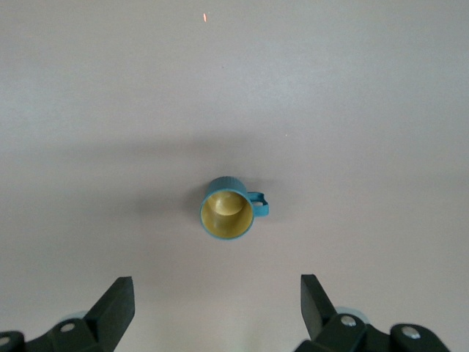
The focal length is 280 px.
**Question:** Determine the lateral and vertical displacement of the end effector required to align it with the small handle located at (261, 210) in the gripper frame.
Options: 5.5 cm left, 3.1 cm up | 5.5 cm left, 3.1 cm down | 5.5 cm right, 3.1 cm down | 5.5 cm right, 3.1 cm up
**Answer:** 5.5 cm right, 3.1 cm down

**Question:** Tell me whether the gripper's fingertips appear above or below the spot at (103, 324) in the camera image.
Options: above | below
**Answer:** above

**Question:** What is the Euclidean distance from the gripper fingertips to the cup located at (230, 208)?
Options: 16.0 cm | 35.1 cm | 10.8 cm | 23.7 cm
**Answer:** 35.1 cm

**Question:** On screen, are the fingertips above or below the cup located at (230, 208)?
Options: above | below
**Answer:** below

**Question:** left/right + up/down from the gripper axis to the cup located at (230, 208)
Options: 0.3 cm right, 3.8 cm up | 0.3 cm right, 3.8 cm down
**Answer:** 0.3 cm right, 3.8 cm down

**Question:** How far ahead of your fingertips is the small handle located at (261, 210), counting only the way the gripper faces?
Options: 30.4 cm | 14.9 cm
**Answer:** 30.4 cm

